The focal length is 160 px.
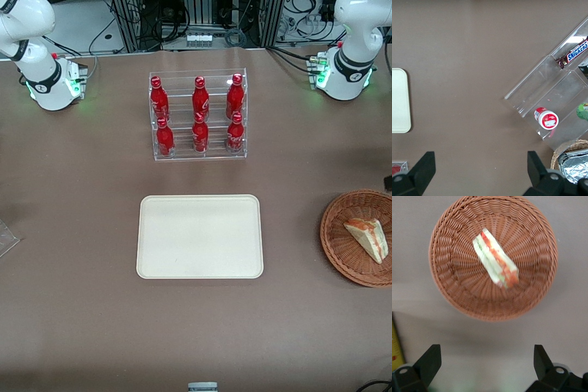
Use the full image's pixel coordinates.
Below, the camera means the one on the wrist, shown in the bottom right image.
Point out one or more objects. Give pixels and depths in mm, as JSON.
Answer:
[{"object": "sandwich", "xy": [495, 263], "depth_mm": 308}, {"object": "basket", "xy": [450, 290], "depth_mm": 409}]

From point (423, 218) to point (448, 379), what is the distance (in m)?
0.527

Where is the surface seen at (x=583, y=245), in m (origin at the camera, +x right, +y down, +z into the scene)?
(0.232, -0.118, 0.375)

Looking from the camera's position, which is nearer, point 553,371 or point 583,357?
point 553,371

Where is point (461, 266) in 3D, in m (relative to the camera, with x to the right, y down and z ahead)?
(-0.072, -0.071, 0.414)

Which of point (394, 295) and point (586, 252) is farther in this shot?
point (394, 295)

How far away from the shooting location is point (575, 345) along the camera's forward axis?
47.6 cm

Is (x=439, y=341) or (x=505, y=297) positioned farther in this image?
(x=439, y=341)

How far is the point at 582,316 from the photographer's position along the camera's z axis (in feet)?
1.442

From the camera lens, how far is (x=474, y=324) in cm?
48.6

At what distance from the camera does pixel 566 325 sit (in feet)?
1.493

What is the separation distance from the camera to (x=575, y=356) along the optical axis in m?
0.490

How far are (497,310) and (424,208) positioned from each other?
0.997 feet

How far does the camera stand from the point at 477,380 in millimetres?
570

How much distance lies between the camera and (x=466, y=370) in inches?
21.90

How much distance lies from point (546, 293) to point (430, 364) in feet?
1.010

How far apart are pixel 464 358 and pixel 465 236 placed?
388mm

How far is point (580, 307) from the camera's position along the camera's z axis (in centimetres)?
43.1
